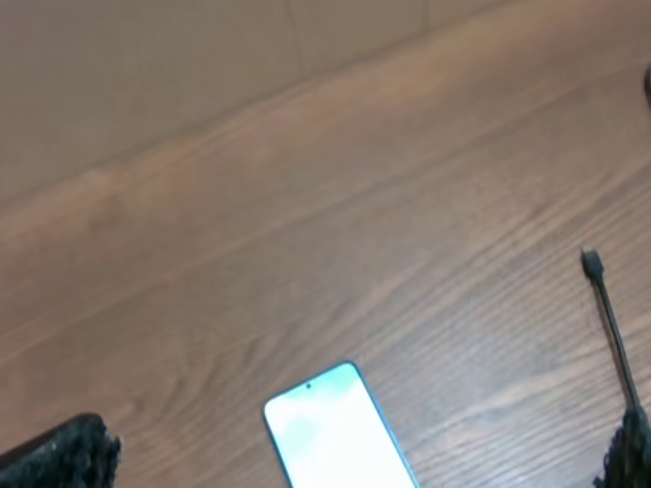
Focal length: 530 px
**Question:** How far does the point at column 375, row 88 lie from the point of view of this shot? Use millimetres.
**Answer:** 544 millimetres

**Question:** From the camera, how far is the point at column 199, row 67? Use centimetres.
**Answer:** 51.4 centimetres

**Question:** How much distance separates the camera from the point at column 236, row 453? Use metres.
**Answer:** 0.371 metres

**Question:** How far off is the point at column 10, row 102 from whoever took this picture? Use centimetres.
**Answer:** 47.4 centimetres

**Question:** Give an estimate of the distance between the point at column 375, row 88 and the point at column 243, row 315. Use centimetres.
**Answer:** 27.4 centimetres

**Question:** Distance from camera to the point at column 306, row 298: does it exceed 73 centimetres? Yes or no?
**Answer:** no

